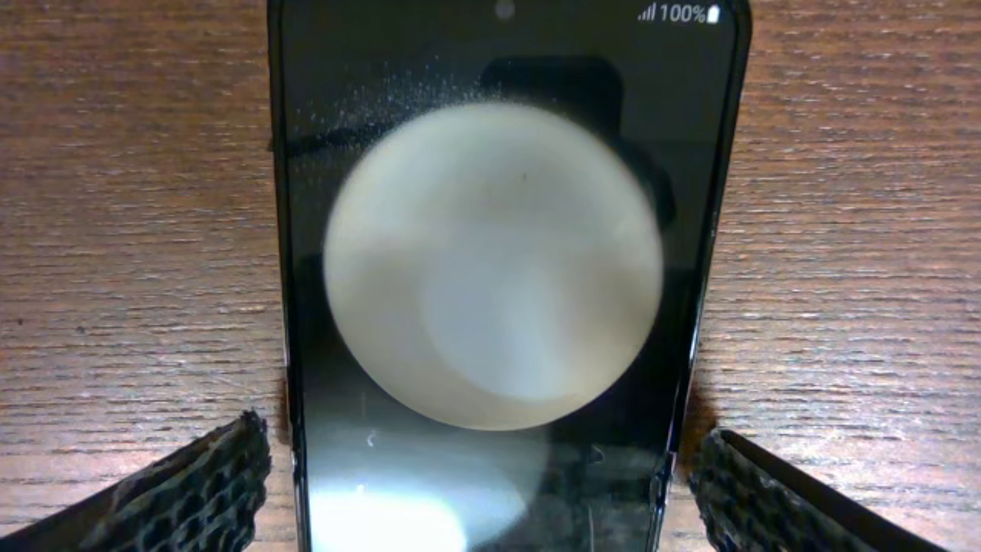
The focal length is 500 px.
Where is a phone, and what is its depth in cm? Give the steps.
Position in the image: (414, 482)
Edges: (282, 275), (707, 275)
Span in the image = 707 − 282 = 425 px
Actual span ≈ 7.6 cm
Distance = focal length × actual span ÷ span in the image = 500 × 7.6 ÷ 425 = 8.9 cm
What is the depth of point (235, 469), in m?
0.09
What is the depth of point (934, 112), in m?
0.08
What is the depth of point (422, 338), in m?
0.09
